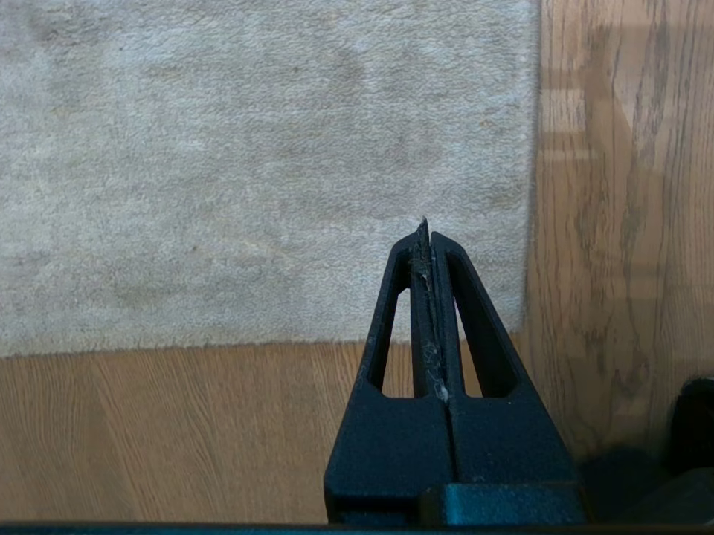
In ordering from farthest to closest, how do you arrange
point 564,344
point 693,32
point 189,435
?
point 189,435
point 564,344
point 693,32

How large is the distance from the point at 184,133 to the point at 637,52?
0.432 meters

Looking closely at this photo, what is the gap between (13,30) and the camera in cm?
46.3

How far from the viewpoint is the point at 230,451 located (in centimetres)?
59.5

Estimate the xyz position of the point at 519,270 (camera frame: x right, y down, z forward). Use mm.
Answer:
(166, 4, 485)

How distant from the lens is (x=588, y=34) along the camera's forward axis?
0.428 meters

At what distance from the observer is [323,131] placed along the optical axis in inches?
18.30

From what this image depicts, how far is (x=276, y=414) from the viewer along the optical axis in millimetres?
574

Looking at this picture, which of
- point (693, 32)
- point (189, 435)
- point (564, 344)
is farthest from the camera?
point (189, 435)

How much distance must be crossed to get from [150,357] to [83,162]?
222mm

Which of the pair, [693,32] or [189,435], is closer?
[693,32]

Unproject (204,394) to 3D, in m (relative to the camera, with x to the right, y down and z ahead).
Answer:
(-0.178, 0.149, 0.574)

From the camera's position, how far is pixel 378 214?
48.2cm

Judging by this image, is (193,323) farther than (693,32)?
Yes

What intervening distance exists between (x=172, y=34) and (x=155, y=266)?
0.747 ft

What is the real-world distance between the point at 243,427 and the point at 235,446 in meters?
0.030

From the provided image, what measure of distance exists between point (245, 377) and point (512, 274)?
0.319 metres

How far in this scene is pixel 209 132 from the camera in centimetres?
47.5

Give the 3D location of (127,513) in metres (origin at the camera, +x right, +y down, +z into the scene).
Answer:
(-0.300, 0.323, 0.638)

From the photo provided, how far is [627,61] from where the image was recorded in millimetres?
431

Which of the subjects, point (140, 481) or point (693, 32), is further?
point (140, 481)

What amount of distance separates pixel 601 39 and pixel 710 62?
0.104m

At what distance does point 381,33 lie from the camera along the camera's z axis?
43.6cm
